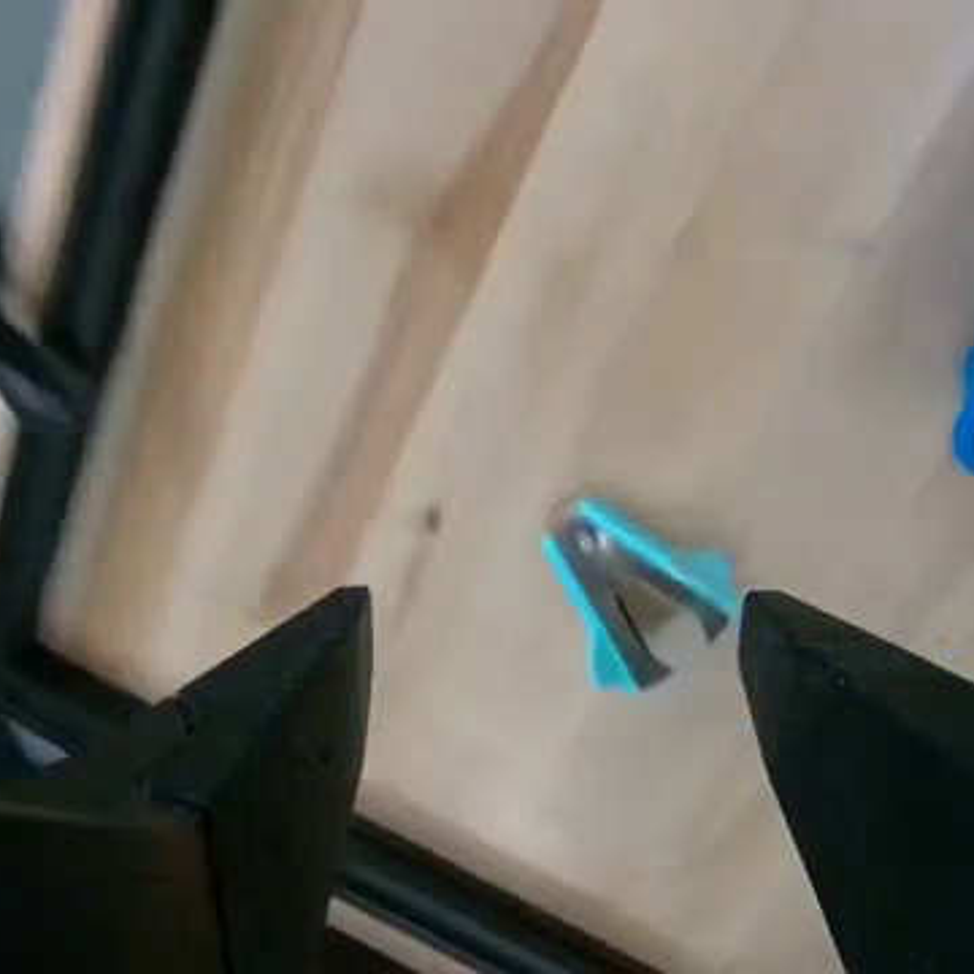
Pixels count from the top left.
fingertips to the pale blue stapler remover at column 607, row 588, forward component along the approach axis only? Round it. The pale blue stapler remover at column 607, row 588: 0.14 meters.
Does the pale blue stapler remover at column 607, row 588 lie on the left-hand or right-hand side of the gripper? That's right.
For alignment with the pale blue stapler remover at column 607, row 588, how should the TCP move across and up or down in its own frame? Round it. It's 0.03 meters to the right and 0.06 meters down in the gripper's frame.
